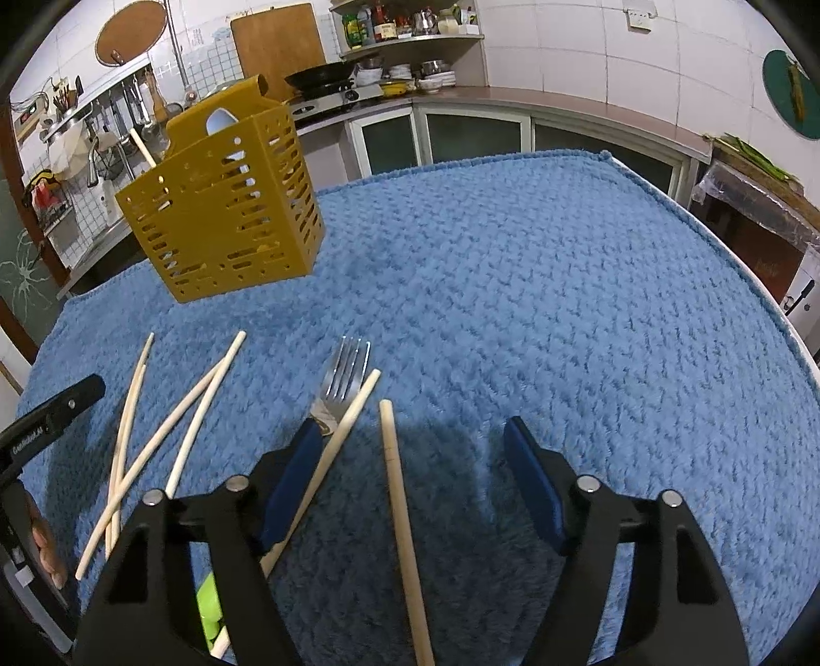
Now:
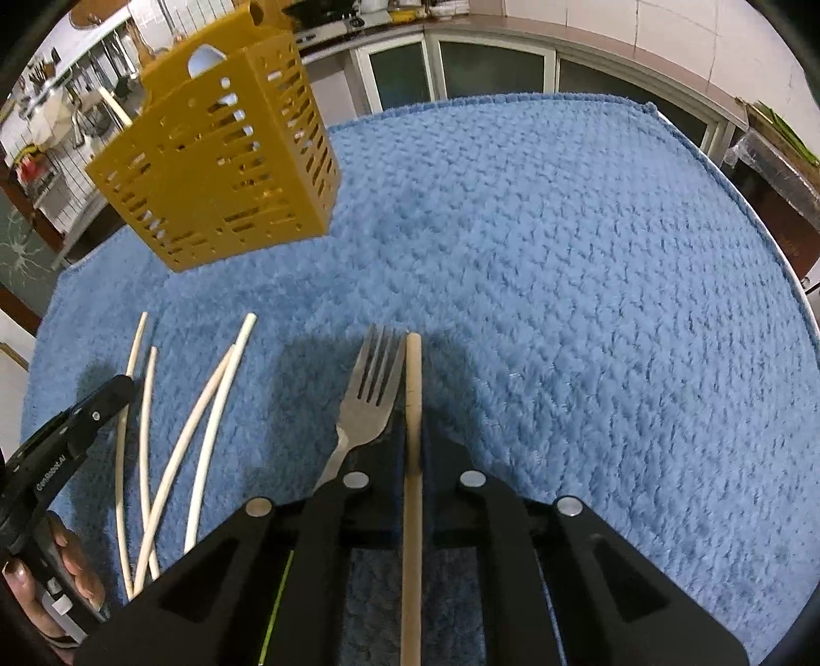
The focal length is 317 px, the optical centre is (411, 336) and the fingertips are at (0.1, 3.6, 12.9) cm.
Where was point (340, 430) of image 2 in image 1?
[307, 417]
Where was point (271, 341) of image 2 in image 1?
[256, 352]
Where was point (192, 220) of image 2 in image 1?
[200, 254]
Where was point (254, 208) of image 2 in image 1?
[252, 248]
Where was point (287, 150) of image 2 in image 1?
[281, 201]
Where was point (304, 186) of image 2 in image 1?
[293, 232]
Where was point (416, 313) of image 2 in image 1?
[375, 328]
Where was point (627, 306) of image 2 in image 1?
[562, 314]
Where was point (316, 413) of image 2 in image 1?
[287, 405]
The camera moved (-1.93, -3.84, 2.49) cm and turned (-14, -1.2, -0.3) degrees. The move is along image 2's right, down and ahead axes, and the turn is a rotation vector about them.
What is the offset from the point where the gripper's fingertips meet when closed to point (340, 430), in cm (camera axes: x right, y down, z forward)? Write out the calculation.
In image 1: (307, 417)
Lens distortion: small
With the camera's turn undone = (307, 417) rotated by (14, 1.2, 0.3) degrees = (317, 337)
Parallax in y = 337 - 430 = -93 px
Pixels from centre = 337 - 336 = 1 px
Depth = (focal length × move down - pixels from centre × move ahead) / parallax = (317 × (-3.84) - 1 × 2.49) / (-93) = (-1217.28 - 2.49) / (-93) = -1219.77 / (-93) = 13.1 cm
Right of the camera ≈ -3.1 cm
Down from the camera ≈ 4.1 cm
From the fingertips = (right, down, depth) - fingertips = (-3.1, 4.1, 13.1) - (0.1, 3.6, 12.9) = (-3.2, 0.5, 0.2) cm
Between the fingers? maybe
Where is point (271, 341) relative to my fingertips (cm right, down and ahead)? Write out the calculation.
In image 1: (256, 352)
Lens distortion: small
With the camera's turn undone = (256, 352) rotated by (14, 1.2, 0.3) degrees = (262, 273)
Parallax in y = 273 - 341 = -68 px
Pixels from centre = 273 - 336 = -63 px
Depth = (focal length × move down - pixels from centre × move ahead) / parallax = (317 × (-3.84) - (-63) × 2.49) / (-68) = (-1217.28 - (-156.87)) / (-68) = -1060.41 / (-68) = 15.6 cm
Right of the camera ≈ -7.4 cm
Down from the camera ≈ 0.2 cm
From the fingertips = (right, down, depth) - fingertips = (-7.4, 0.2, 15.6) - (0.1, 3.6, 12.9) = (-7.5, -3.4, 2.7) cm
Between the fingers? no
